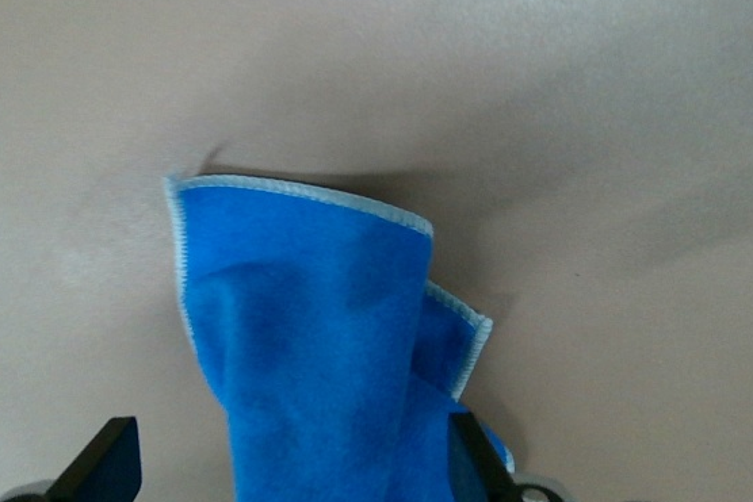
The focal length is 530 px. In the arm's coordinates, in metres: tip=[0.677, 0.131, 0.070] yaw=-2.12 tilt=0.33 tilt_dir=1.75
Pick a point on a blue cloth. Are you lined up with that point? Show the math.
Blue cloth: at (337, 357)
Where the gripper would land: (326, 356)
Gap right in the image ≈ 0.004 m
Gap up in the image ≈ 0.000 m
Image right, in the arm's axes = (cos(yaw), sin(yaw)) = (cos(-2.12), sin(-2.12)) = (-0.522, -0.853)
Image up, in the arm's axes = (-sin(yaw), cos(yaw)) = (0.853, -0.522)
Move = gap right × image right + gap up × image up = 0.004 × (-0.522, -0.853) + 0.000 × (0.853, -0.522) = (-0.002, -0.003) m
New position = tip + move = (0.677, 0.131) + (-0.002, -0.003) = (0.675, 0.128) m
Distance to move = √((-0.002)² + (-0.003)²) = 0.004 m
Lined up (within 0.02 m)? 0.004 < 0.02, so yes
